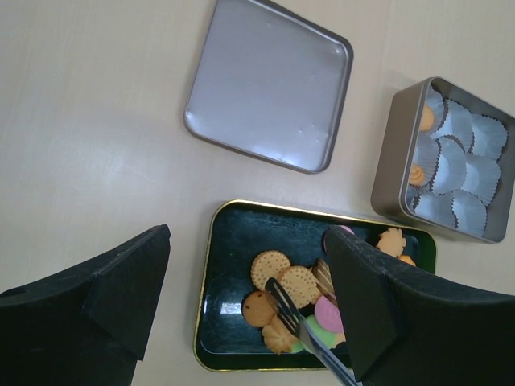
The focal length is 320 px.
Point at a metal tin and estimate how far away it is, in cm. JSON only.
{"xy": [269, 90], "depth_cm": 37.7}
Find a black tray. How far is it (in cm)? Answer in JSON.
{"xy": [247, 228], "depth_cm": 36.1}
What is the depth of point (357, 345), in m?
0.107
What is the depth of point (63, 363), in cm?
7.2
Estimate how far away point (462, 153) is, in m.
0.445
